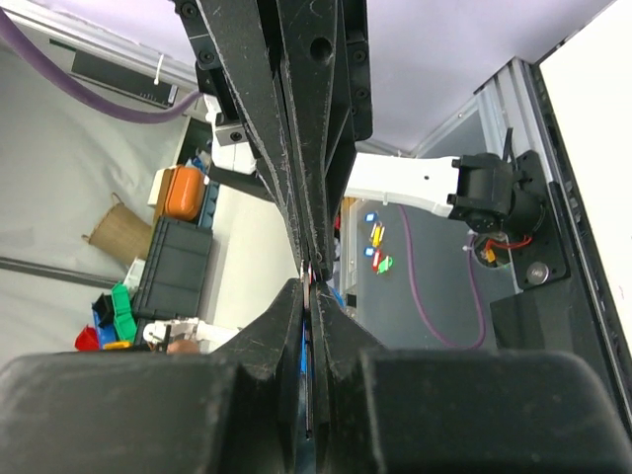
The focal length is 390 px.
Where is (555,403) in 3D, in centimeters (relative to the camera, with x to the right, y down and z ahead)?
(2.0, 1.4, 3.1)

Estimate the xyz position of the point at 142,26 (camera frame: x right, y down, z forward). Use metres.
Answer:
(-0.277, -0.338, 0.621)

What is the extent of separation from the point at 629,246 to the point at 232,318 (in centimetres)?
207.5

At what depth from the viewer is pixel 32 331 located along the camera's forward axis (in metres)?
2.056

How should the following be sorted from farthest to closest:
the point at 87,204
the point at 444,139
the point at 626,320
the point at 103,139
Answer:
the point at 103,139 > the point at 87,204 > the point at 444,139 > the point at 626,320

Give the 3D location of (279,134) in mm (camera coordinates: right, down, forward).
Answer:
(-12, -36, 141)

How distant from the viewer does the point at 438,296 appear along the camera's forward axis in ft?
2.188

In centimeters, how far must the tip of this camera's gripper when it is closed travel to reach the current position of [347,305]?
77.7

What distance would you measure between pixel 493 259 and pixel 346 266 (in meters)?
0.468

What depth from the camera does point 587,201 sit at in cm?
47.6

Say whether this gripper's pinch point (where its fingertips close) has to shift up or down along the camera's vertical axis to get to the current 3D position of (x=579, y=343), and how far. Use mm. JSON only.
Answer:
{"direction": "down", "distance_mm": 104}

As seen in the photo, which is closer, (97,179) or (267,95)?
(267,95)

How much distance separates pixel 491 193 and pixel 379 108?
1.200 ft

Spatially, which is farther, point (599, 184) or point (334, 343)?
point (599, 184)

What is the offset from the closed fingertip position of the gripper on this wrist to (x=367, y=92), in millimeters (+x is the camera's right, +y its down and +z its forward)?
(28, -85, 30)

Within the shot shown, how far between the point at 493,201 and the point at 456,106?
0.358m

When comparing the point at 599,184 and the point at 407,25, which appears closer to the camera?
the point at 599,184

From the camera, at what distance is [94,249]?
234.9cm

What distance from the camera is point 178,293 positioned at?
2.131 m

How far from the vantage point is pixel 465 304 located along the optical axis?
0.609 m

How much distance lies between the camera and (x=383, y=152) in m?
0.842

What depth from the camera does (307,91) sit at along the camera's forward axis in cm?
13.8

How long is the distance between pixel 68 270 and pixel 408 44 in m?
2.317

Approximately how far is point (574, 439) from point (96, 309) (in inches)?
92.24

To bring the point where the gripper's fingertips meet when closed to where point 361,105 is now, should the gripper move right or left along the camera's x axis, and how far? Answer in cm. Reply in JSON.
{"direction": "right", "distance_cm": 2.6}

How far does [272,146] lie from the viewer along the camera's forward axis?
0.463 ft

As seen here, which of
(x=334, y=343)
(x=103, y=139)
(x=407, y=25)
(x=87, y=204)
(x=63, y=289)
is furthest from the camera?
(x=103, y=139)
